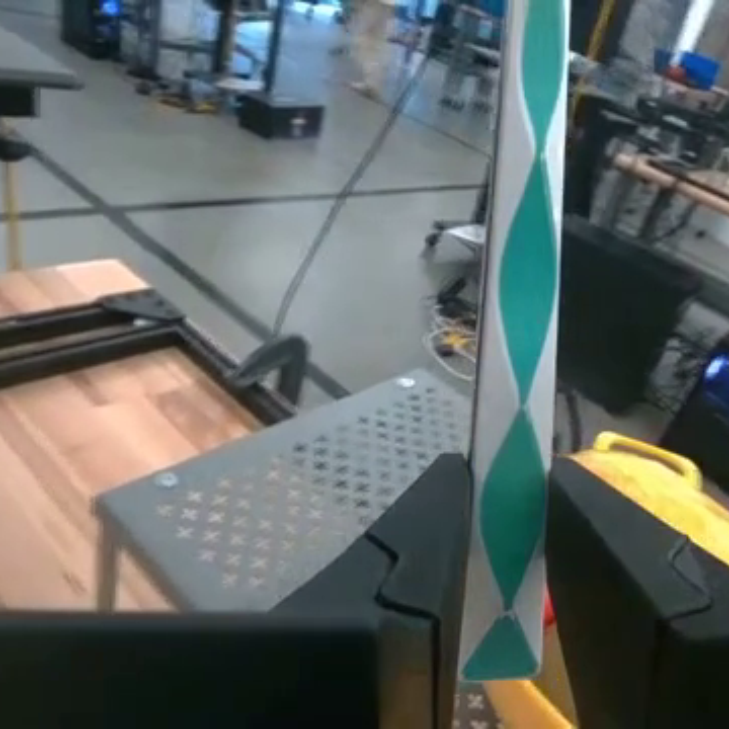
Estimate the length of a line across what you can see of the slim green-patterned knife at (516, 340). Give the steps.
Actual size ~ 1.2 cm
Endpoints: (477, 339), (556, 343)
Size in the image = sqrt((556 - 477)**2 + (343 - 339)**2) = 79 px
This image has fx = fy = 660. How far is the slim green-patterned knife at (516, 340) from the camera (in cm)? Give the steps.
Distance = focal length * actual size / size in the image = 660 * 1.2 / 79 = 10.0 cm
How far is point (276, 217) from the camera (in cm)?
331.8
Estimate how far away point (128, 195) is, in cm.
303.4
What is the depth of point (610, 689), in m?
0.079
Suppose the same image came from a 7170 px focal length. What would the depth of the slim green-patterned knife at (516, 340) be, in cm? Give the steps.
Distance = focal length * actual size / size in the image = 7170 * 1.2 / 79 = 108.9 cm
